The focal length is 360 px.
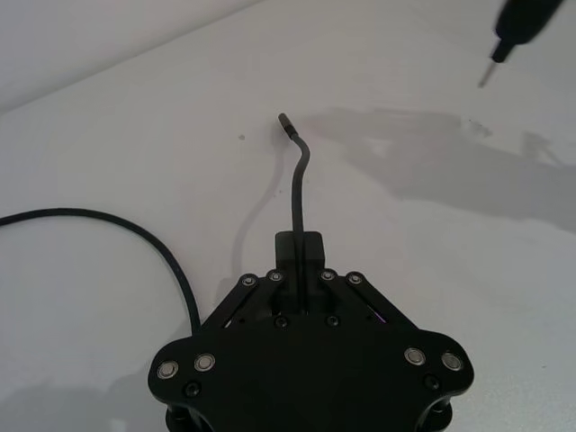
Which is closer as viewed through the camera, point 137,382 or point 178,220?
point 137,382

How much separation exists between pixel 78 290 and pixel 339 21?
38.1cm

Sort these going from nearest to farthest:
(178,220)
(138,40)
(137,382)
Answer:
1. (137,382)
2. (178,220)
3. (138,40)

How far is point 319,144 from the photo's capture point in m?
0.293

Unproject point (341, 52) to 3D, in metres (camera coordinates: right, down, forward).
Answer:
(0.057, -0.173, 0.369)

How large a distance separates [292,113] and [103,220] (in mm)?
178

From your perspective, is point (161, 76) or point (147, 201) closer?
point (147, 201)

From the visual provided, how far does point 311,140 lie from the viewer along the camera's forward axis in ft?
0.968

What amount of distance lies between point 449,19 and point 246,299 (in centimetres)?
42.8

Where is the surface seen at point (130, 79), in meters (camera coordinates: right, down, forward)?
(-0.153, -0.134, 0.343)

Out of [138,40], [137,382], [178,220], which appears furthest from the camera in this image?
[138,40]

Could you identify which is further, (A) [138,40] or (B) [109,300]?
(A) [138,40]

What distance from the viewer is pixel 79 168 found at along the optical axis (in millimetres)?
287

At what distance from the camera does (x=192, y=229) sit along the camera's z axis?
0.253m

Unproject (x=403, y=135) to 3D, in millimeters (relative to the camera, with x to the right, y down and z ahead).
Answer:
(98, -69, 297)

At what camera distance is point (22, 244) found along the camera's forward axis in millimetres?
251

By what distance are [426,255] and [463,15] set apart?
0.337 meters

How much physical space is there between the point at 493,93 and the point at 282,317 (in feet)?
1.063

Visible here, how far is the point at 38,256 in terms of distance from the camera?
244 millimetres

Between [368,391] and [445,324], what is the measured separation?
0.137 metres

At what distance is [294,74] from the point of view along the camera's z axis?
0.348 m

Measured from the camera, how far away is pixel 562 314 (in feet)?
0.679

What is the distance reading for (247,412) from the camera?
8.5 centimetres
